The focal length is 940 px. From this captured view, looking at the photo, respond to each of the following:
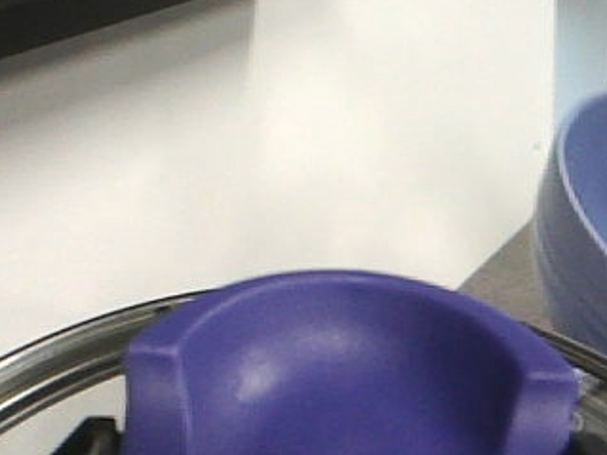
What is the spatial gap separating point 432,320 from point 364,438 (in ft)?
0.061

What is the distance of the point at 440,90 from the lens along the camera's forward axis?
67.5cm

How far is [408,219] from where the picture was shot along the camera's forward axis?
0.671 meters

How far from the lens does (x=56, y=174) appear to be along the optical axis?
410 millimetres

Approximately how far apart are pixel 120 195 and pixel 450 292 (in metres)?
0.334

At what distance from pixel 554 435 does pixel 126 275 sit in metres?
0.363

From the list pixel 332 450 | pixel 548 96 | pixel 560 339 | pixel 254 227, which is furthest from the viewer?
pixel 548 96

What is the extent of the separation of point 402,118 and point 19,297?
0.318m

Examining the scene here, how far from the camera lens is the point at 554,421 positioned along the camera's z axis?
0.112 m

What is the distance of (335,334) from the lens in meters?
0.127

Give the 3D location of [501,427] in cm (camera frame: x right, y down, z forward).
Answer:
(2.4, 2.4, 11.3)

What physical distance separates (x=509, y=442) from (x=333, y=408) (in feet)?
0.075

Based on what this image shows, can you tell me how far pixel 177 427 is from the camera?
0.111 meters

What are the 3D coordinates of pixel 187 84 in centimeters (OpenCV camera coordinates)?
(-5.7, -7.1, 46.6)

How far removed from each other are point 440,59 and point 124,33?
0.981 ft

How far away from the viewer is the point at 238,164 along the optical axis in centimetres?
50.9

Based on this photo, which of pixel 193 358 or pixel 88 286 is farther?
pixel 88 286

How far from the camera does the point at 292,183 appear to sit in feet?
1.804

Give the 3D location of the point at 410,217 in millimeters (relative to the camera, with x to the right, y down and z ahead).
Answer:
(77, -7, 673)

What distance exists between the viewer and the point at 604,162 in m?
0.360

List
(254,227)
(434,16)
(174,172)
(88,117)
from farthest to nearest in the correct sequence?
(434,16) > (254,227) > (174,172) > (88,117)

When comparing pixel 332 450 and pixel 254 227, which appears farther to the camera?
pixel 254 227

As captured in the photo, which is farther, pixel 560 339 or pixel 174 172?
pixel 174 172
